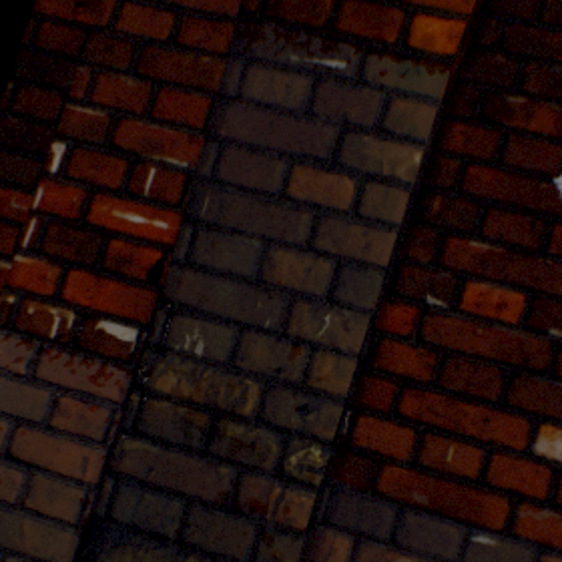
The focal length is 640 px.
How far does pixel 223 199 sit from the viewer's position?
1.42 metres

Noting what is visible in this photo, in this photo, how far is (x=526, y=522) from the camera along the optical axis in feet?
4.31

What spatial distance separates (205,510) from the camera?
124 cm

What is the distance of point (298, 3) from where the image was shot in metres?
1.51

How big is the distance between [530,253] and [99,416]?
105 centimetres

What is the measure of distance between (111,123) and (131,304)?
1.44ft

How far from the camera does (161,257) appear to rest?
151 cm

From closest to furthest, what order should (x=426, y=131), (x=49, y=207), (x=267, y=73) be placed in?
1. (x=426, y=131)
2. (x=267, y=73)
3. (x=49, y=207)

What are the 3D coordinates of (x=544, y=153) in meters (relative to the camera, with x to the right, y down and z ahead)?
(0.62, -0.29, 1.56)

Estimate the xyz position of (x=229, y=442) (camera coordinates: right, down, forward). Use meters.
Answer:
(-0.10, 0.33, 1.28)

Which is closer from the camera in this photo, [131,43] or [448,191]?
[448,191]

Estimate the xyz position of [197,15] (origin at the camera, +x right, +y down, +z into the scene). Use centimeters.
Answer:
(-19, -60, 168)

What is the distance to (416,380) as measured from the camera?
56.8 inches

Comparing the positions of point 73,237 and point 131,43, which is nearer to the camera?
point 73,237

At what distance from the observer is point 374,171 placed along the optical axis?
4.55ft

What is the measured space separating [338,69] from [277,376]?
26.1 inches

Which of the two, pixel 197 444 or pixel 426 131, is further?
pixel 426 131

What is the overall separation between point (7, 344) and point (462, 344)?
1.04 metres

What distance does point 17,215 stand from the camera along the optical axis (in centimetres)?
178

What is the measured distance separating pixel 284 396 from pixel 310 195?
0.42 meters

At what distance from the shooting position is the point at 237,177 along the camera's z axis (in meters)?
1.43

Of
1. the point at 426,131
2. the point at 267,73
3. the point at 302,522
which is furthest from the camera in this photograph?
the point at 267,73

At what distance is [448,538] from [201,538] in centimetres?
54
